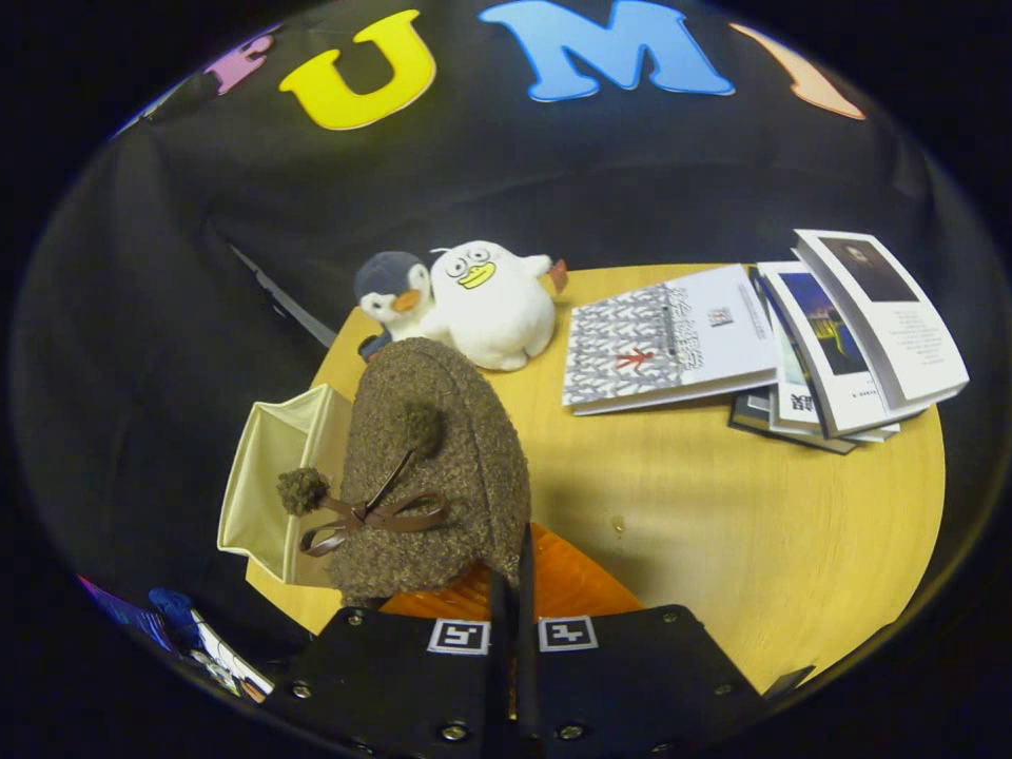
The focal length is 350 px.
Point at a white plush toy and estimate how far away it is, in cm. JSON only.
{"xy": [490, 314], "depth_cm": 42.1}
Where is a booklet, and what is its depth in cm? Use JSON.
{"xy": [668, 341], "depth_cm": 35.8}
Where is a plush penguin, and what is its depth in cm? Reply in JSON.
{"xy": [392, 291], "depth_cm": 39.2}
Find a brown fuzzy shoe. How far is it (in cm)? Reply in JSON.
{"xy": [444, 523], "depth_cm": 11.2}
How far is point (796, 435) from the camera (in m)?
0.273
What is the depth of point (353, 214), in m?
0.610
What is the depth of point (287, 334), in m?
0.930
